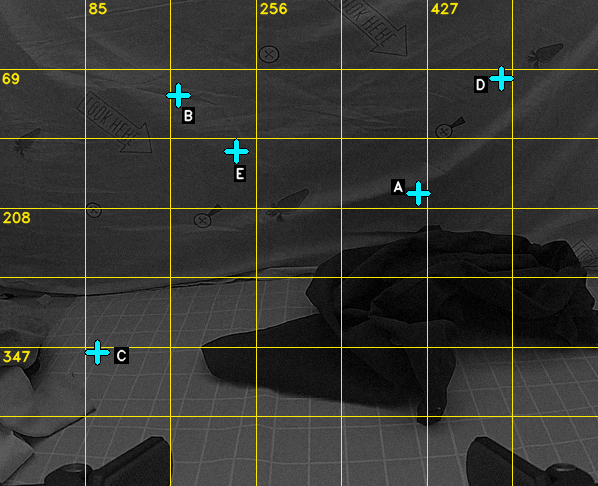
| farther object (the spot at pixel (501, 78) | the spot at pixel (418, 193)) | the spot at pixel (418, 193) |
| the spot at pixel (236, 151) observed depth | 67 centimeters |
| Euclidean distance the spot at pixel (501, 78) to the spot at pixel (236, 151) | 43 centimeters |
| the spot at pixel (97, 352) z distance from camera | 59 centimeters |
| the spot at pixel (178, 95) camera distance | 63 centimeters |
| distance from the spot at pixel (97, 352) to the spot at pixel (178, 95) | 40 centimeters |
